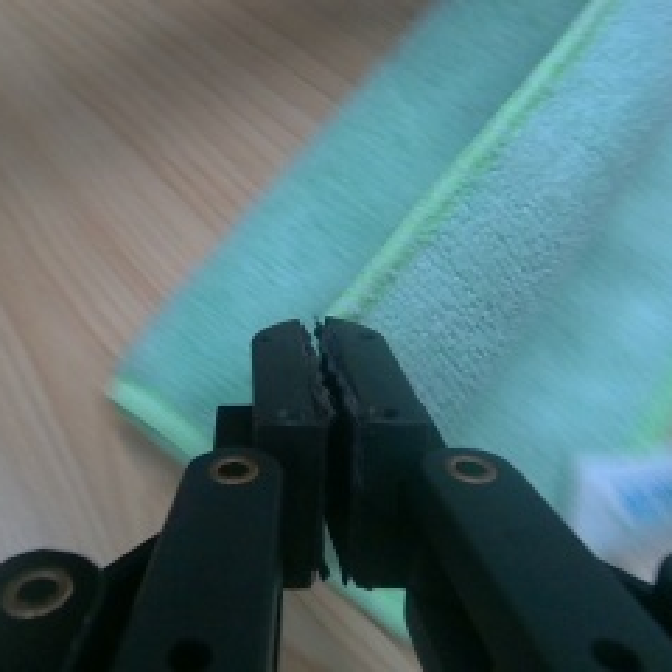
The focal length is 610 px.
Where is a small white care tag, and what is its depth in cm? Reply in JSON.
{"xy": [659, 494], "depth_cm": 13.4}
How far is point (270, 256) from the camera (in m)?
0.183
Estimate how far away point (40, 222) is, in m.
0.205
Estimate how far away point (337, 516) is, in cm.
8.0
